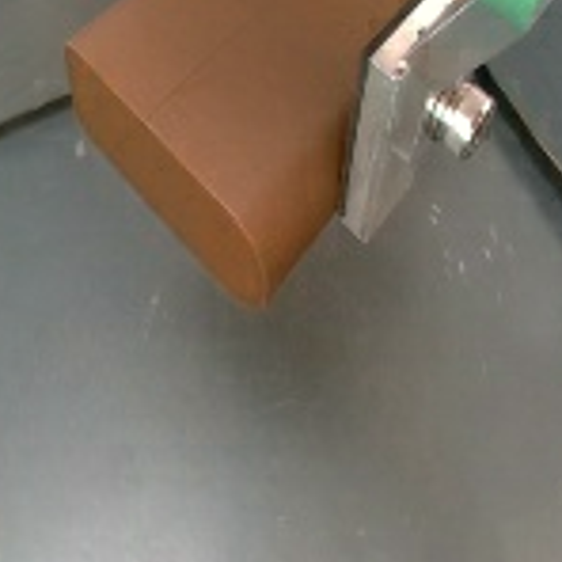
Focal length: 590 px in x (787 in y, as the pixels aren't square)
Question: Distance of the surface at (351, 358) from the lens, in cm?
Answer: I'd estimate 24 cm.

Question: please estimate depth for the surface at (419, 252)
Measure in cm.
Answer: Somewhere near 25 cm.

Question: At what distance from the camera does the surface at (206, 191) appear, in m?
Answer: Approximately 0.12 m.

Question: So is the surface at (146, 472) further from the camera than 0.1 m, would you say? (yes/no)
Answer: Yes.

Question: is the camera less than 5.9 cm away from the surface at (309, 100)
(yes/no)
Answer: No.

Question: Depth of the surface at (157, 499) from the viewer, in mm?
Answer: About 213 mm from the camera.

